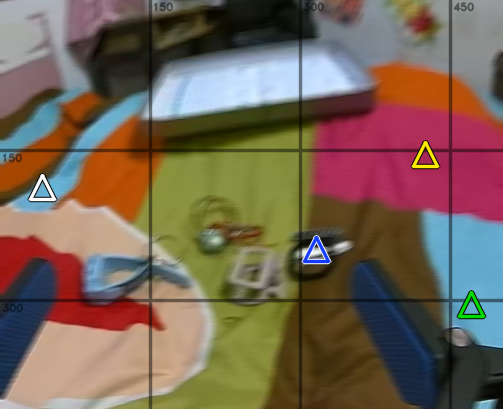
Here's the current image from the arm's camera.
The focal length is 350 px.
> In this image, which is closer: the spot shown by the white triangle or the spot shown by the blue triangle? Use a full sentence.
For the spot shown by the white triangle versus the spot shown by the blue triangle, closer to the camera is the spot shown by the blue triangle.
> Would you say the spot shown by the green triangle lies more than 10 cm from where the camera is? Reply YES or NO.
YES
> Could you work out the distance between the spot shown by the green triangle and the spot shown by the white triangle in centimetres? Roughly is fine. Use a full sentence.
The actual distance between the spot shown by the green triangle and the spot shown by the white triangle is close to 65 cm.
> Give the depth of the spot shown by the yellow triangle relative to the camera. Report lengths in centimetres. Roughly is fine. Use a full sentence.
The range from the camera to the spot shown by the yellow triangle is 41 cm.
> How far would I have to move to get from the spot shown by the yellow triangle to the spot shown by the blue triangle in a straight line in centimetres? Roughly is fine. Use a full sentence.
As the crow flies, the spot shown by the yellow triangle to the spot shown by the blue triangle is 20 cm.
